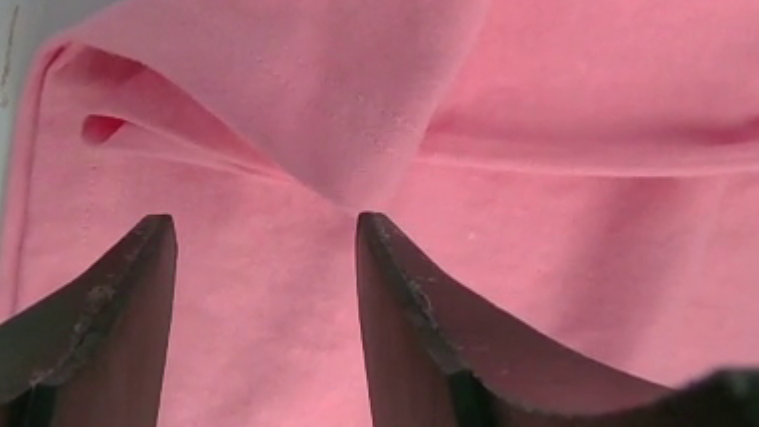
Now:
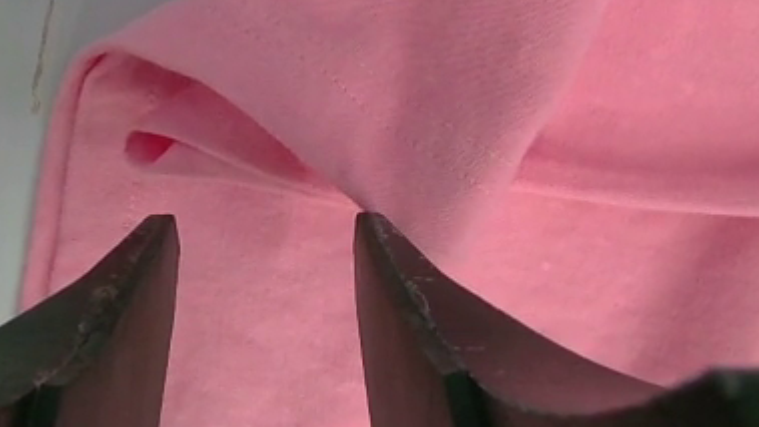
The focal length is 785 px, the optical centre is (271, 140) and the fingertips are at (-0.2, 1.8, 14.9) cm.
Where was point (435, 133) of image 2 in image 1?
[349, 104]
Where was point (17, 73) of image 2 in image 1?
out of view
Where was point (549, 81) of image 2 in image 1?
[446, 57]
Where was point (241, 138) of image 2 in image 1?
[183, 118]
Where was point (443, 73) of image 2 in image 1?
[355, 53]
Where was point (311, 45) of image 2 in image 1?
[241, 33]
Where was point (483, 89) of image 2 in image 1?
[389, 65]
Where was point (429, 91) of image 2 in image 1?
[344, 69]
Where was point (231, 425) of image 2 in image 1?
[189, 392]
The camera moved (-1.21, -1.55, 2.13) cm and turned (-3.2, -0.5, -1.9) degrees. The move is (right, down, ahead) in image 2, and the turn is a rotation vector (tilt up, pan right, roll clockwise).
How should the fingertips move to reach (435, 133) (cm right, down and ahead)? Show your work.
Same point in image 1: (349, 104)
Lens distortion: small
With the camera's turn undone = (349, 104) rotated by (3.2, 0.5, 1.9) degrees = (358, 63)
Disparity in x = 358 − 435 = -77 px
Pixels from centre = 358 − 271 = 87 px
Depth = (focal length × move right − pixels from centre × move ahead) ÷ disparity = (785 × (-1.21) − 87 × 2.13) ÷ (-77) = (-949.85 − 185.31) ÷ (-77) = -1135.16 ÷ (-77) = 14.7 cm
Right of the camera = (x − centre x) × depth ÷ focal length = (435 − 271) × 14.7 ÷ 785 = 3.1 cm
Down from the camera = (y − centre y) × depth ÷ focal length = (133 − 140) × 14.7 ÷ 785 = -0.1 cm
Offset = (right, down, depth) − fingertips = (3.1, -0.1, 14.7) − (-0.2, 1.8, 14.9) = (3.3, -1.9, -0.2) cm
Would the fingertips close on that exact spot? maybe
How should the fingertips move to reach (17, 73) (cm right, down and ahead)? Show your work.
Same point in image 1: out of view, so can't triangulate
Depth ≈ 17.0 cm
Right of the camera = (x − centre x) × depth ÷ focal length = (17 − 271) × 17.0 ÷ 785 = -5.5 cm
Down from the camera = (y − centre y) × depth ÷ focal length = (73 − 140) × 17.0 ÷ 785 = -1.5 cm
Offset = (right, down, depth) − fingertips = (-5.5, -1.5, 17.0) − (-0.2, 1.8, 14.9) = (-5.3, -3.3, 2.1) cm
Would the fingertips close on that exact spot? no
